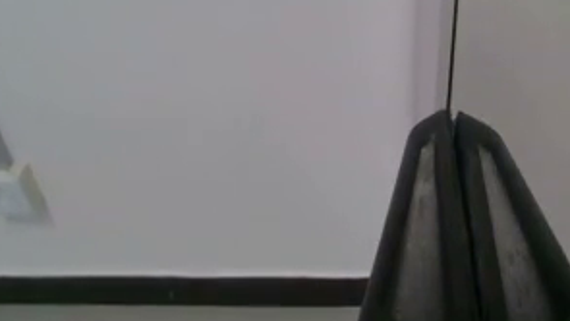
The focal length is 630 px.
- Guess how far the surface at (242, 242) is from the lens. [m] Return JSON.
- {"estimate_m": 0.87}
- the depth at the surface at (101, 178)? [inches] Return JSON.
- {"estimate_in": 32}
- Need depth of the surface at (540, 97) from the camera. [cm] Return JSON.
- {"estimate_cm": 39}
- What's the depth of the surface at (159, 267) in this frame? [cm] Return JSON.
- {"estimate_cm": 92}
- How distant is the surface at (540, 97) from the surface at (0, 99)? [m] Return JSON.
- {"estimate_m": 0.60}
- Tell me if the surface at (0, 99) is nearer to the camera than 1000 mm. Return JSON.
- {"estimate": true}
